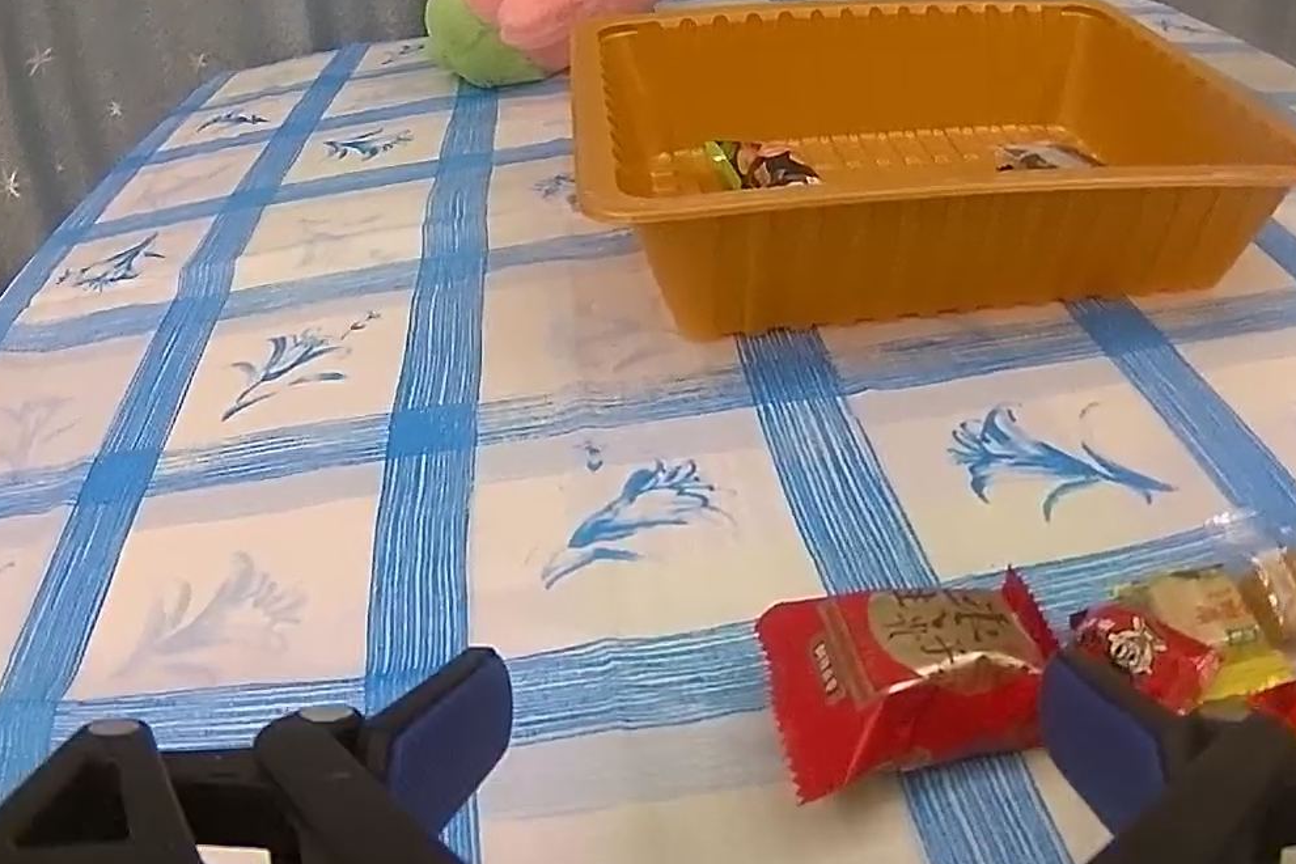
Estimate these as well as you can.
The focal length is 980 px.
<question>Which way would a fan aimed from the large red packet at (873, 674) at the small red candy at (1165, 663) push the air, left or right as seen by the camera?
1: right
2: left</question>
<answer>1</answer>
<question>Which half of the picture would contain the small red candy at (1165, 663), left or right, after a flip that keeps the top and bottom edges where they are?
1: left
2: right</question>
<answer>1</answer>
